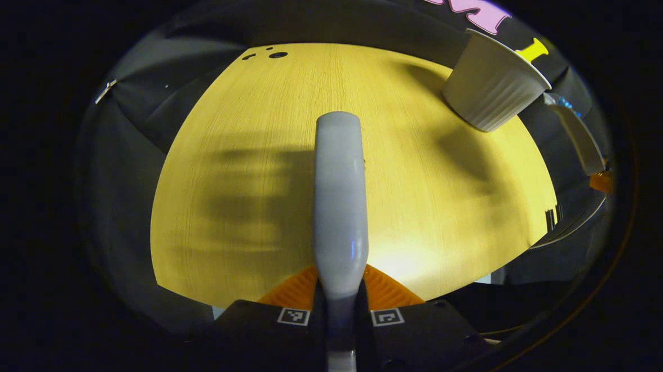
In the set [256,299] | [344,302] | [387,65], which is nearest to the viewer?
[344,302]

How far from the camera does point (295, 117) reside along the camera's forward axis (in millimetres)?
223

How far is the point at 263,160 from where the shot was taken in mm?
199

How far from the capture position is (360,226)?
0.099 metres

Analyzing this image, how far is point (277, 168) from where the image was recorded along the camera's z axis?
7.71 inches

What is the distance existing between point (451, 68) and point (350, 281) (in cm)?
66.8

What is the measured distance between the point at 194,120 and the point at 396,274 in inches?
14.85

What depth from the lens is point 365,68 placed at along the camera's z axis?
0.285 m

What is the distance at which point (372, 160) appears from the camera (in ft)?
0.686

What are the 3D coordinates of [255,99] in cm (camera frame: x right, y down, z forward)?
(-12.2, -15.2, 23.5)

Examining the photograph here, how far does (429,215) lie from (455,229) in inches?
1.81

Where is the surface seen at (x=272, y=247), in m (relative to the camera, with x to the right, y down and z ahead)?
(-0.061, 0.070, 0.166)

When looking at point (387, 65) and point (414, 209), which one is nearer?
point (414, 209)

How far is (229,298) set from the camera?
5.51 inches

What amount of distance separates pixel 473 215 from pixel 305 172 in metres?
0.232

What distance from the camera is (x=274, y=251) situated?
0.165m

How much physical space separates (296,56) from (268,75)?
0.318ft

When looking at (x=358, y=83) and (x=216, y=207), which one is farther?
(x=358, y=83)

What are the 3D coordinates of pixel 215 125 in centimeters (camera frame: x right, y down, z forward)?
(-17.4, -10.1, 21.4)

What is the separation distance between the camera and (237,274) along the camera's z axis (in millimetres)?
153

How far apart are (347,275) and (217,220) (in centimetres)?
15.9

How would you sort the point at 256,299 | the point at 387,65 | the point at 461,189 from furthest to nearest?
the point at 387,65, the point at 461,189, the point at 256,299

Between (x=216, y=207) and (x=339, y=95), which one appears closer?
(x=216, y=207)
